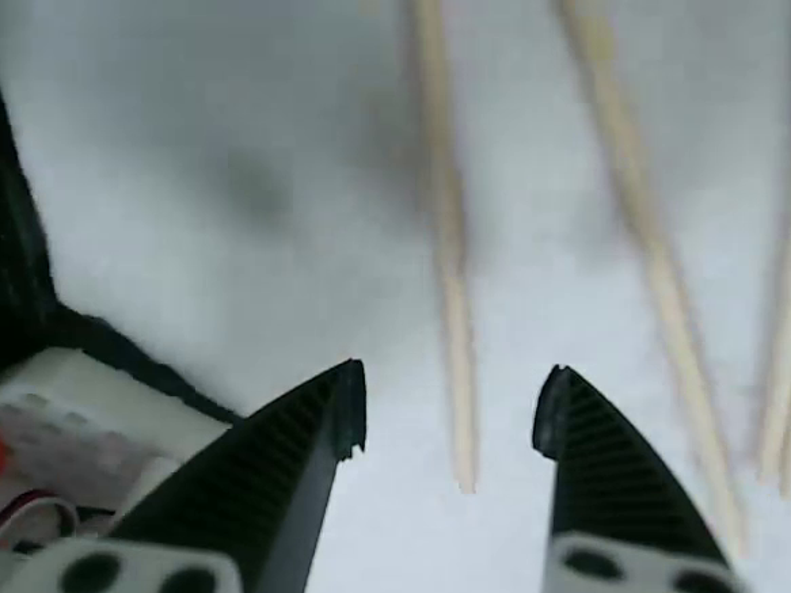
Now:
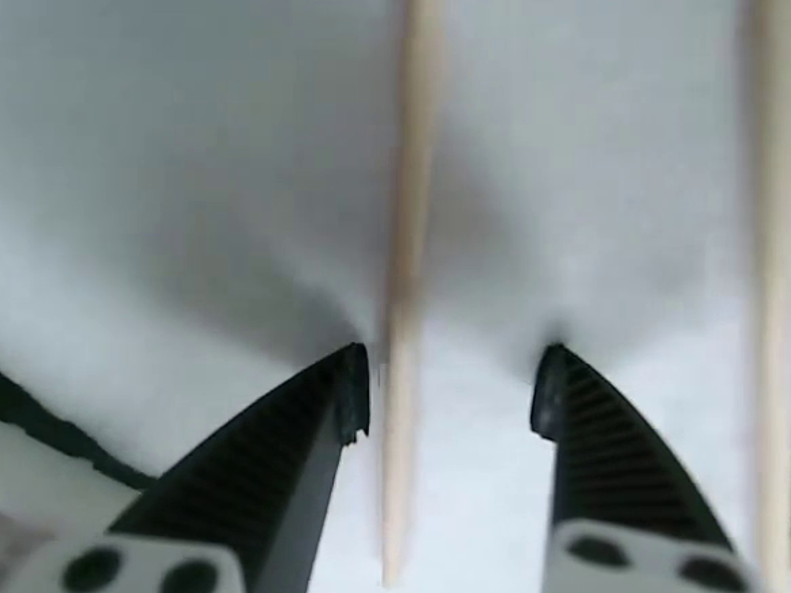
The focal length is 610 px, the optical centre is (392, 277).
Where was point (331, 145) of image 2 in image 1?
[345, 143]
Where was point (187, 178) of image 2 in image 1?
[241, 178]
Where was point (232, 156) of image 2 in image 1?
[273, 159]
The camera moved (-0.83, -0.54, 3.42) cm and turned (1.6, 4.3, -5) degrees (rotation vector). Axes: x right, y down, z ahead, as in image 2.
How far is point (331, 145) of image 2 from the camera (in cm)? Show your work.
In image 1: (345, 143)
Lens distortion: small
Corrected for the turn = (345, 143) rotated by (-1.6, -4.3, 5) degrees = (310, 154)
Shift in x = 310 - 331 = -21 px
Pixels from centre = 310 - 392 = -82 px
Depth = (focal length * move right - pixels from centre * move ahead) / shift = (610 * (-0.83) - (-82) * 3.42) / (-21) = (-506.3 - (-280.44)) / (-21) = -225.86 / (-21) = 10.8 cm
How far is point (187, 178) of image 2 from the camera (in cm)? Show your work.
In image 1: (241, 178)
Lens distortion: small
Corrected for the turn = (241, 178) rotated by (-1.6, -4.3, 5) degrees = (201, 178)
Shift in x = 201 - 187 = 14 px
Pixels from centre = 201 - 392 = -191 px
Depth = (focal length * move right - pixels from centre * move ahead) / shift = (610 * (-0.83) - (-191) * 3.42) / 14 = (-506.3 - (-653.22)) / 14 = 146.92 / 14 = 10.5 cm
